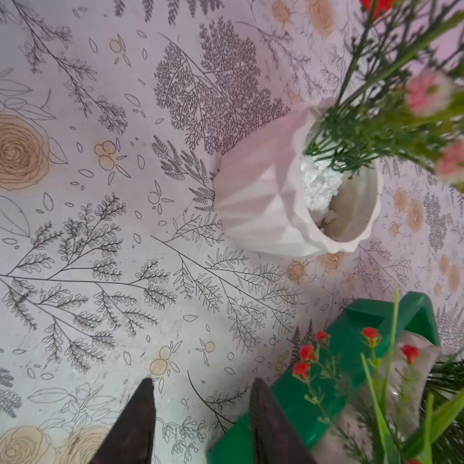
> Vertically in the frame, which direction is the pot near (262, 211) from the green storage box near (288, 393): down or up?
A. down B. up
B
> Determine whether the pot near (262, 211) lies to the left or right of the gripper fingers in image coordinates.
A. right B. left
A
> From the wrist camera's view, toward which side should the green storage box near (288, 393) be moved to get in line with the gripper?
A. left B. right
A
